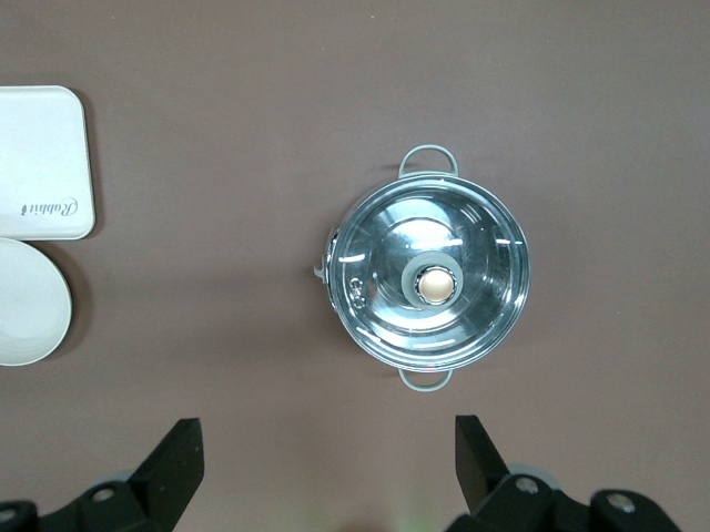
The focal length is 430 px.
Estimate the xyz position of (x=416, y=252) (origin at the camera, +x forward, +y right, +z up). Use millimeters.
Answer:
(613, 84, 22)

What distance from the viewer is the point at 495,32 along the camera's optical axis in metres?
0.594

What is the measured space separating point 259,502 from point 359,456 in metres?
0.191

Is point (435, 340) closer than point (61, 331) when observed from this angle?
Yes

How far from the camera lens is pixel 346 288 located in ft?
1.835

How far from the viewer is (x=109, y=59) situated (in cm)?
60.8

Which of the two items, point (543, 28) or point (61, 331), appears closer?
point (543, 28)

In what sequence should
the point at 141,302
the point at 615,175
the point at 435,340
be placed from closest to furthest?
the point at 435,340 < the point at 615,175 < the point at 141,302

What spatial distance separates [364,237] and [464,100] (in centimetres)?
24.5

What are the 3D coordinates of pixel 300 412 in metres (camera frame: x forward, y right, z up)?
(0.689, -0.093, -0.233)

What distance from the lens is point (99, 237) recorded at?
2.130 ft

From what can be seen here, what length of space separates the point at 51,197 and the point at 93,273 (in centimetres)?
12.5

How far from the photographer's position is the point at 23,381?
2.260 feet

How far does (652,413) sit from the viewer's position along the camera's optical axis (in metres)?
0.678

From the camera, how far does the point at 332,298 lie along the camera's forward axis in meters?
0.558

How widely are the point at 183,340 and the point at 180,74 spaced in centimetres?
39.7

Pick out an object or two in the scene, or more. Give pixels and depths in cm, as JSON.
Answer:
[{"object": "pot", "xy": [430, 283], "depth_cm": 47.5}]

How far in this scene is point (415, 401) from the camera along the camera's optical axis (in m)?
0.683
